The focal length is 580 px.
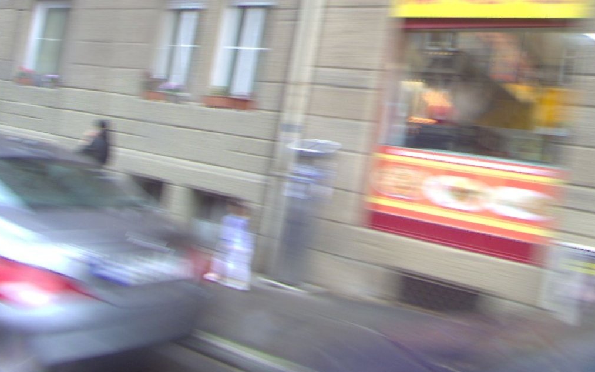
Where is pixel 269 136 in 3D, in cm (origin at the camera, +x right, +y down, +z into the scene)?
(-36, -65, 797)

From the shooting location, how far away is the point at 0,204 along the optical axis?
10.8ft

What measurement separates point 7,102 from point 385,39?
8.40 meters

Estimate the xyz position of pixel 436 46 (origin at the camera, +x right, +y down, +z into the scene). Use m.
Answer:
(1.77, -1.72, 7.22)

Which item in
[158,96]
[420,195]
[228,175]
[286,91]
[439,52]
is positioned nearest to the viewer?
[420,195]

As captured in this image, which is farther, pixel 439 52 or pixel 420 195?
pixel 439 52

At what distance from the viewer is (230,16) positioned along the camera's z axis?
29.4 ft

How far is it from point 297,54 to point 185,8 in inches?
110

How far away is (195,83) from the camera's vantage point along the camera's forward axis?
8.90m

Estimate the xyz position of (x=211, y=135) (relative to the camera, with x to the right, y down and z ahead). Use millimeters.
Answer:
(-1245, -714, 8647)

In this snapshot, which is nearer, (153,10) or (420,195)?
(420,195)

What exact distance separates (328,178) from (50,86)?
6427mm

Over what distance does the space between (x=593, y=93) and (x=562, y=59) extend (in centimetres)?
451

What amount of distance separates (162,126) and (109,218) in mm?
6018

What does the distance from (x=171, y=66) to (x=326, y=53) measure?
3.59m

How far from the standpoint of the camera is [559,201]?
222 inches

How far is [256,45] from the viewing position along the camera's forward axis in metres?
8.86

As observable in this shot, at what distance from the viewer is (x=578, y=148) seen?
5546 mm

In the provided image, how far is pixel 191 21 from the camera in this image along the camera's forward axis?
949cm

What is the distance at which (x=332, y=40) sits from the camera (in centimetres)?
747

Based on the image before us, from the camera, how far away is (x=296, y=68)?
25.3 ft

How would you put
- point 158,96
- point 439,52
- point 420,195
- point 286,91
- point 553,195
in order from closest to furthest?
point 553,195
point 420,195
point 439,52
point 286,91
point 158,96

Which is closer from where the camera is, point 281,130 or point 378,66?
point 378,66
